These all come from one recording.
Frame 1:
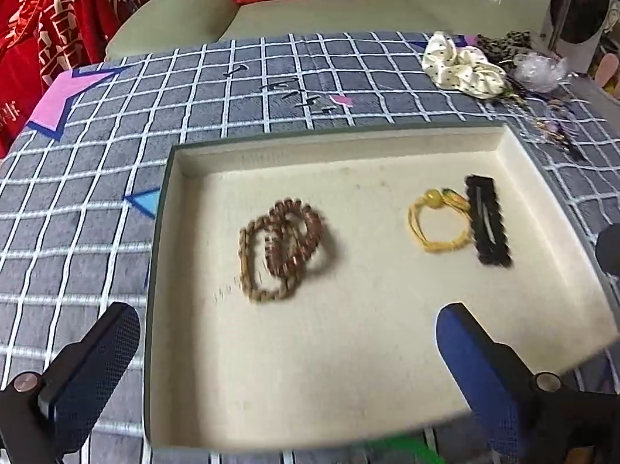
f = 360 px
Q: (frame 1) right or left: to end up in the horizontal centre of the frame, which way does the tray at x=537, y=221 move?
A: Left.
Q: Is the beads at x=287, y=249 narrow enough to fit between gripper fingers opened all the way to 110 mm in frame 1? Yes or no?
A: Yes.
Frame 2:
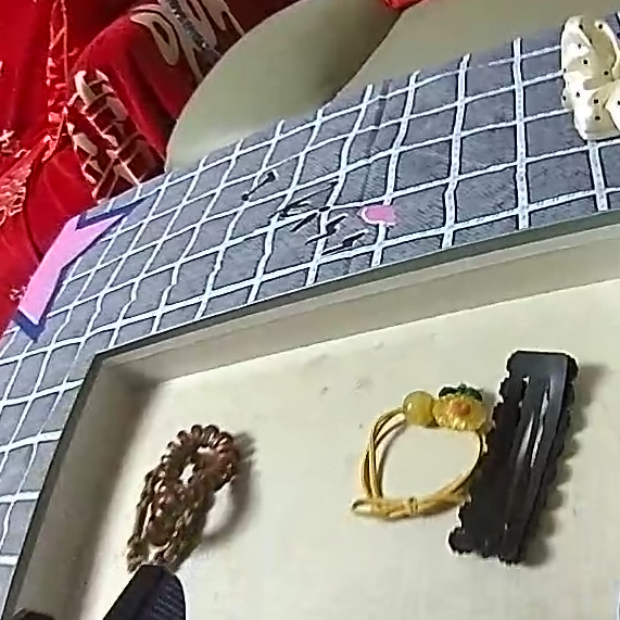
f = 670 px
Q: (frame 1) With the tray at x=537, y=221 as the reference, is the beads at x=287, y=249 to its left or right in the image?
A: Left.
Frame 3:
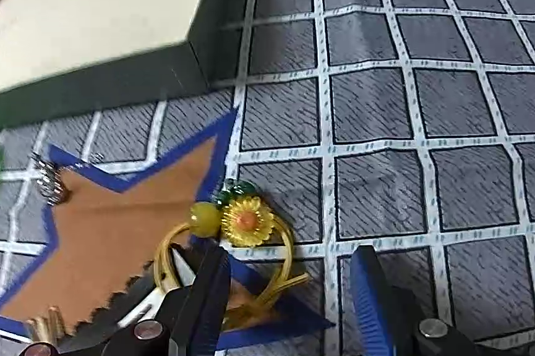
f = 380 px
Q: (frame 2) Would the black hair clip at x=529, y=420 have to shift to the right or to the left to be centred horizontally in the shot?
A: Left.
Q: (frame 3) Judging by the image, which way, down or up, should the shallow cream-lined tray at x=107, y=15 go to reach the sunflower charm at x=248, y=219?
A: Down.
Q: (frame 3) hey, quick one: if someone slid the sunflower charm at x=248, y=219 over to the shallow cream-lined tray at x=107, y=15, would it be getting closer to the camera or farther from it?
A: Farther.
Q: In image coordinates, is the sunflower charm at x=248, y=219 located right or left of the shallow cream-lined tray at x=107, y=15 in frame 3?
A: Right.
